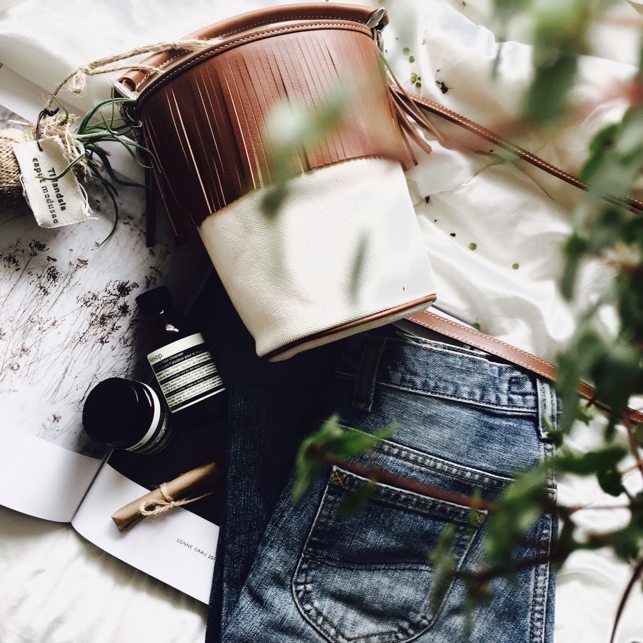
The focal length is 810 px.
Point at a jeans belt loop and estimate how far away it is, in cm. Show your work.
Pixel: (367, 373)
Opposite edges: (359, 410), (376, 335)
Size in the image = sqrt((376 - 359)**2 + (410 - 335)**2) = 77 px
Physical size ~ 6.8 cm
Distance = focal length * physical size / size in the image = 810 * 6.8 / 77 = 71.5 cm
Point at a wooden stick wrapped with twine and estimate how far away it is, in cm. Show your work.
Pixel: (171, 496)
Opposite edges: (114, 521), (221, 471)
Size in the image = sqrt((221 - 114)**2 + (521 - 471)**2) = 118 px
Physical size ~ 11.1 cm
Distance = focal length * physical size / size in the image = 810 * 11.1 / 118 = 76.2 cm
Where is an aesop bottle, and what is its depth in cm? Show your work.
Pixel: (180, 362)
Opposite edges: (149, 290), (207, 422)
Size in the image = sqrt((207 - 149)**2 + (422 - 290)**2) = 144 px
Physical size ~ 13.4 cm
Distance = focal length * physical size / size in the image = 810 * 13.4 / 144 = 75.4 cm
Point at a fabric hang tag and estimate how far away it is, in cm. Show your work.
Pixel: (47, 190)
Opposite edges: (29, 140), (69, 224)
Size in the image = sqrt((69 - 29)**2 + (224 - 140)**2) = 93 px
Physical size ~ 7.9 cm
Distance = focal length * physical size / size in the image = 810 * 7.9 / 93 = 68.8 cm
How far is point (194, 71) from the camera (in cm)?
60.5
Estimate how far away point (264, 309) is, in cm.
63.2
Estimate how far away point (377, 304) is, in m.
0.623
